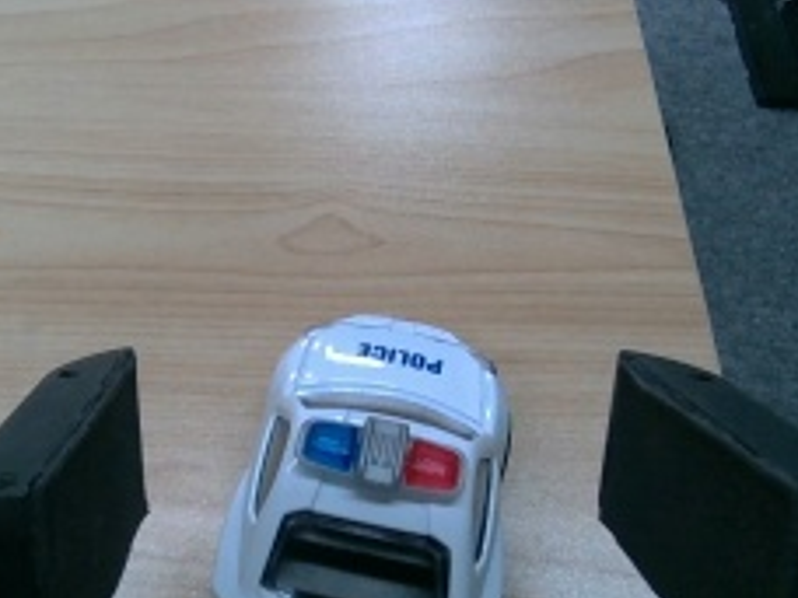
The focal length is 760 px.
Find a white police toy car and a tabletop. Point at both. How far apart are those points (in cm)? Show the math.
White police toy car: at (365, 522), depth ≈ 9.8 cm
Tabletop: at (1, 152), depth ≈ 17.8 cm
Offset in the image plane ≈ 10.6 cm
Depth offset = 17.8 - 9.8 = 8.0 cm
Straight-line distance = sqrt(offset in the image plane^2 + depth offset^2) = sqrt(10.6^2 + 8.0^2) = 13.3 cm
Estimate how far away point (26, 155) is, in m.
0.177
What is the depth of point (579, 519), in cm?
13.3
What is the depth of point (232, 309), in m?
0.155
